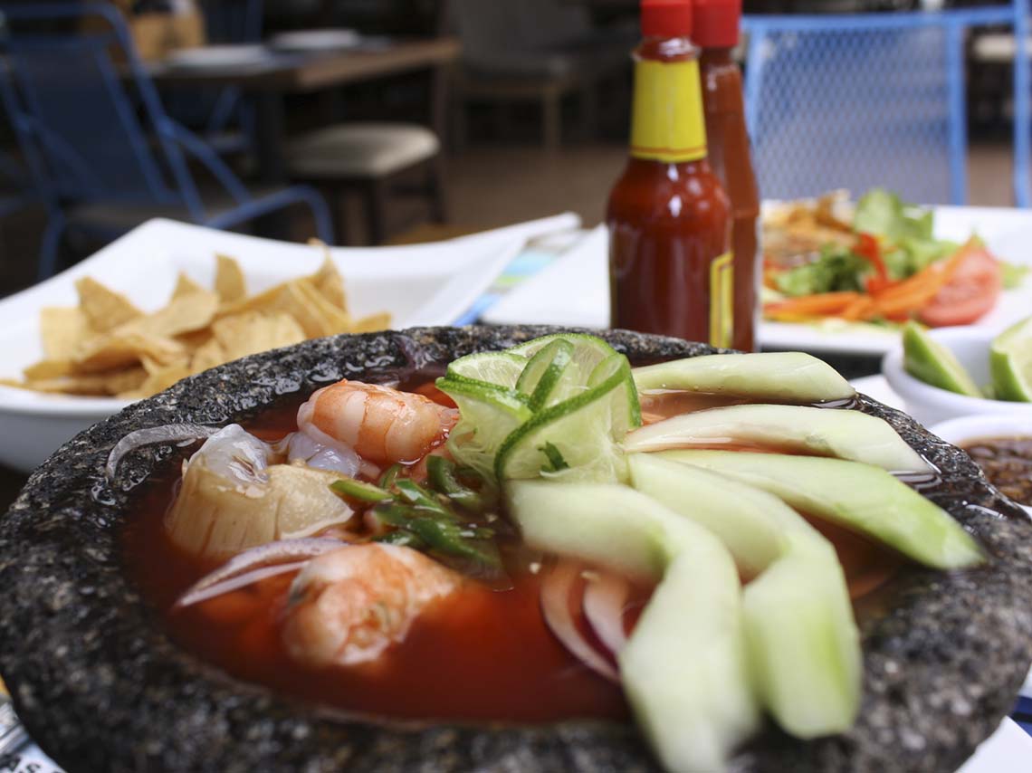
Find the real distance, not the image one, between the cucumber slice at column 850, row 501 and the lime slice at column 575, row 433.
A) 3.8 centimetres B) 6.2 centimetres C) 2.3 centimetres D) 1.4 centimetres
Answer: B) 6.2 centimetres
For a two-finger grasp, how wide is the shrimp at column 359, row 603?
A) 2.3 centimetres B) 1.2 centimetres
Answer: A) 2.3 centimetres
If I'm looking through this camera, how far away is the cucumber slice at column 850, row 501?
A) 19.6 centimetres B) 33.3 centimetres C) 96.2 centimetres D) 56.6 centimetres
Answer: B) 33.3 centimetres
